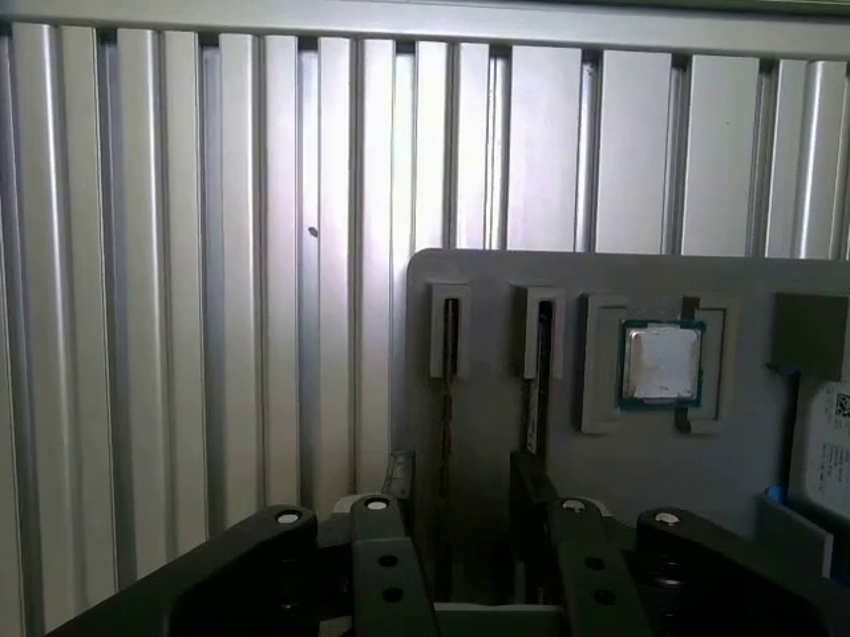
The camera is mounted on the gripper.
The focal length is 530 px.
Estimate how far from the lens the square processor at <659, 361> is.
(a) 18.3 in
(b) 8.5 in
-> (b) 8.5 in
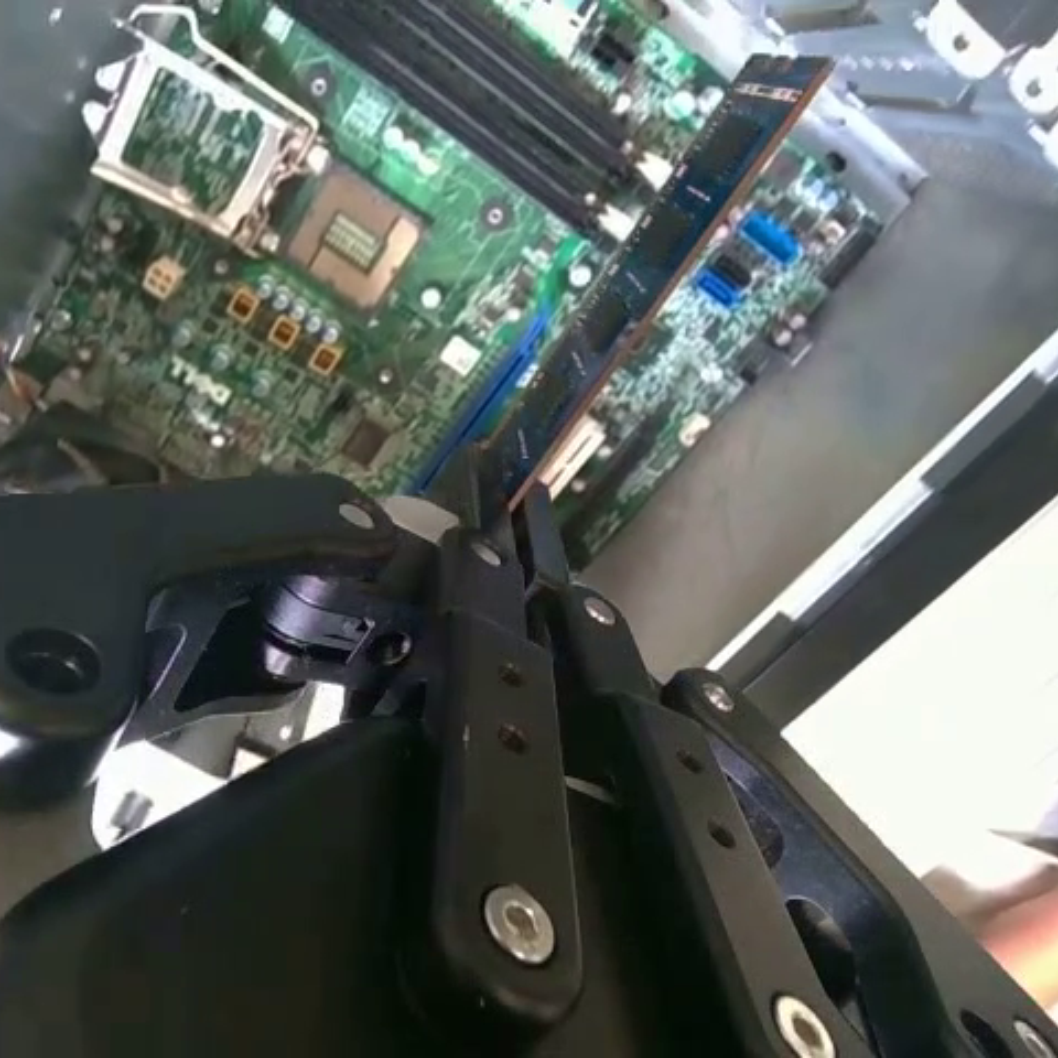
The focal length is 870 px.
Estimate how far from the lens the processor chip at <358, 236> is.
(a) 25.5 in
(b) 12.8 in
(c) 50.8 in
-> (b) 12.8 in
